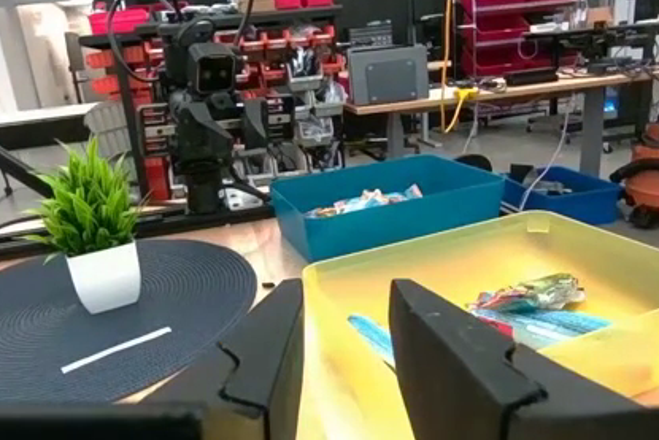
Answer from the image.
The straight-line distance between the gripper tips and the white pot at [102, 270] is 44 cm.
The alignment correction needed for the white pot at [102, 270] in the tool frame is 20 cm left and 17 cm down.
